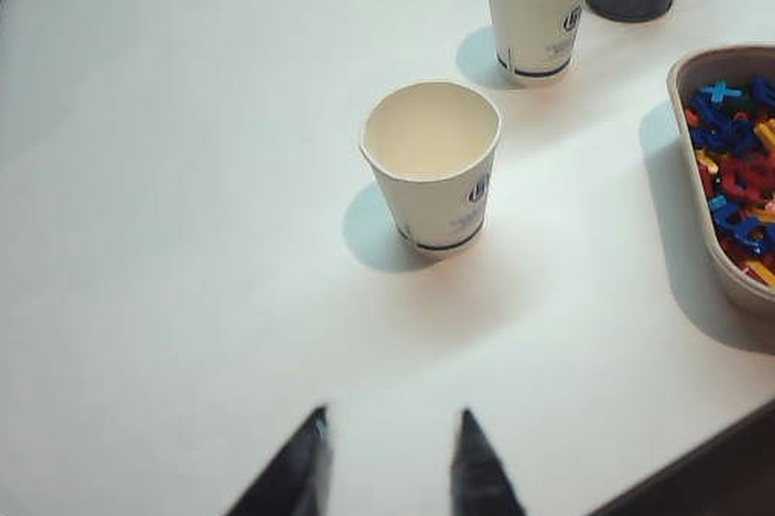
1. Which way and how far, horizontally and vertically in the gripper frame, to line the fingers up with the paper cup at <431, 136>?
Left: 0.4 inches, down: 4.2 inches
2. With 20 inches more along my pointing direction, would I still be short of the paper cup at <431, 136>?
No
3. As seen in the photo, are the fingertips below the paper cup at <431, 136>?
Yes
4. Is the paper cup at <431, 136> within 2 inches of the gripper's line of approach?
No
